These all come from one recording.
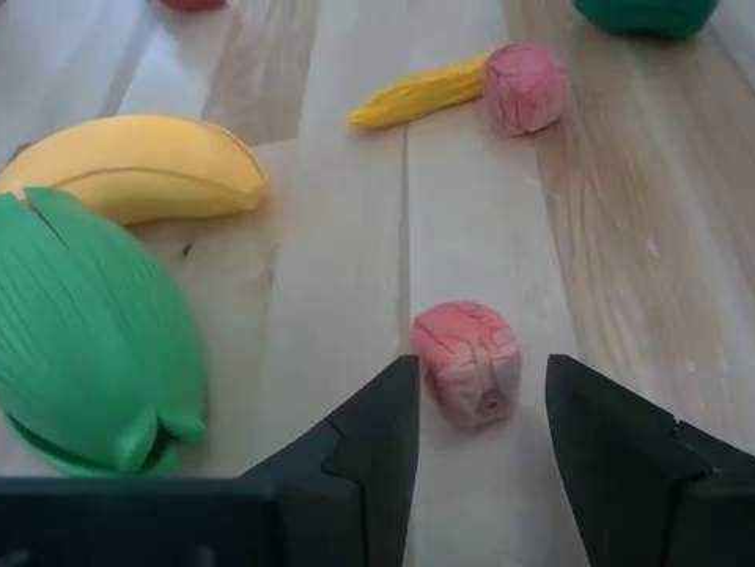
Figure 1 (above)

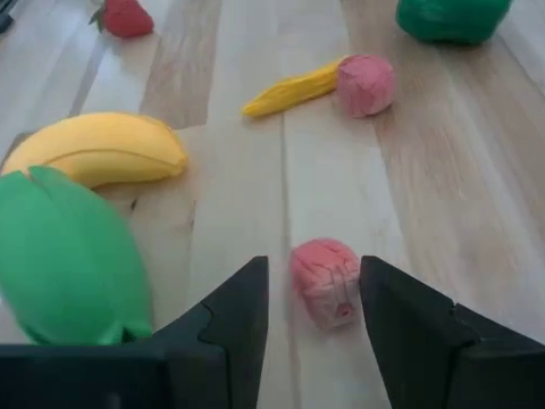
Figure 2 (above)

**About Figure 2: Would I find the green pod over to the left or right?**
left

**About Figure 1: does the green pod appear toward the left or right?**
left

